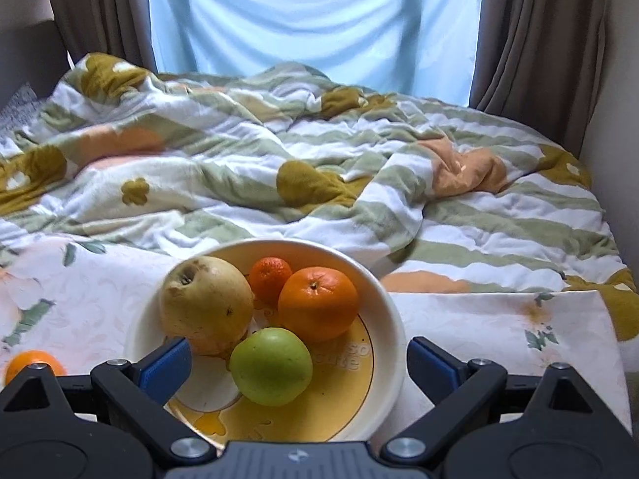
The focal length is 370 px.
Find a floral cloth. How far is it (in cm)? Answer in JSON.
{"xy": [60, 296], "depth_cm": 31.4}
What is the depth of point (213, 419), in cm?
23.0
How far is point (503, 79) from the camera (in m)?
0.99
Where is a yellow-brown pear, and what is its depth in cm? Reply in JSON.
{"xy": [205, 304], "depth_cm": 23.6}
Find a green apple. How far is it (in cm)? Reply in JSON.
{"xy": [271, 366], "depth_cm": 21.3}
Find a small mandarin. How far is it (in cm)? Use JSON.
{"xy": [269, 278], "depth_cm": 28.4}
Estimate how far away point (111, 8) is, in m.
1.06
